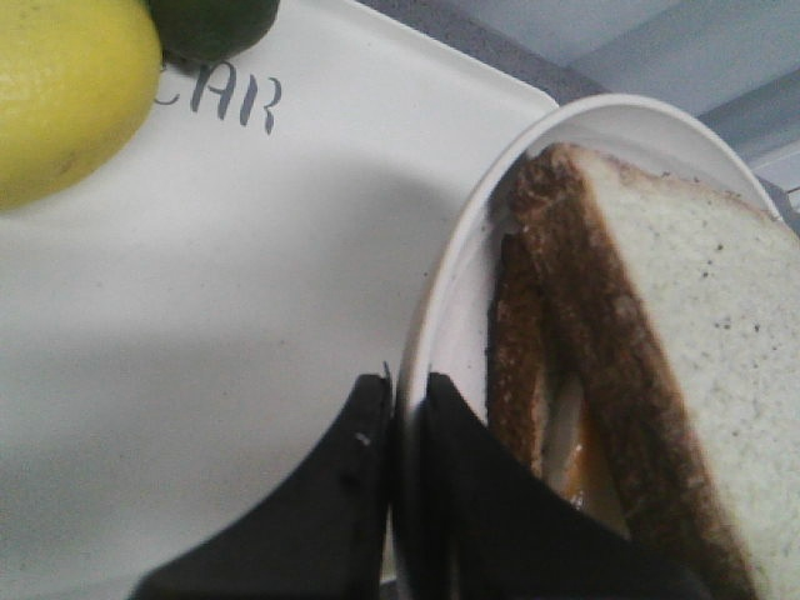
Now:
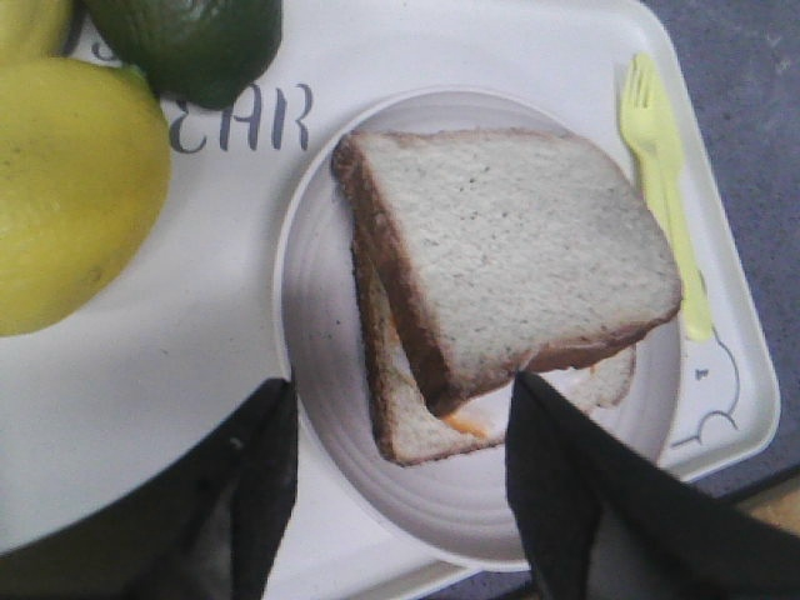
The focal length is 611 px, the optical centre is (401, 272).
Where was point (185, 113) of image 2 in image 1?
[164, 69]
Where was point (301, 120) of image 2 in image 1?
[269, 108]
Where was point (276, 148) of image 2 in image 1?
[243, 124]
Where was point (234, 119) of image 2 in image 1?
[208, 88]
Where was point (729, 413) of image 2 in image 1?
hidden
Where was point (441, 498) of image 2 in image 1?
hidden
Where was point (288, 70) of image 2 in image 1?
[263, 63]
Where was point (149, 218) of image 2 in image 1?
[131, 125]
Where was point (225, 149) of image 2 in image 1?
[195, 110]
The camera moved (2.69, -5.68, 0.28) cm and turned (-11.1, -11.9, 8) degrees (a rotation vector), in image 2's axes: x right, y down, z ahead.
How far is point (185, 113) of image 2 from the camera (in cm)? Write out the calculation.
Same point in image 1: (164, 69)
Lens distortion: small
Corrected for the turn = (164, 69) rotated by (11.1, 11.9, -8) degrees = (254, -27)
Shift in y = -27 - 113 = -140 px
Pixels from centre = -27 - 272 = -299 px
Depth = (focal length * move down - pixels from centre * move ahead) / shift = (611 * (-5.68) - (-299) * 0.28) / (-140) = (-3470.48 - (-83.72)) / (-140) = -3386.76 / (-140) = 24.2 cm
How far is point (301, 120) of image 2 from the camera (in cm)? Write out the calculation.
Same point in image 1: (269, 108)
Lens distortion: small
Corrected for the turn = (269, 108) rotated by (11.1, 11.9, -8) degrees = (362, -8)
Shift in y = -8 - 120 = -128 px
Pixels from centre = -8 - 272 = -280 px
Depth = (focal length * move down - pixels from centre * move ahead) / shift = (611 * (-5.68) - (-280) * 0.28) / (-128) = (-3470.48 - (-78.4)) / (-128) = -3392.08 / (-128) = 26.5 cm
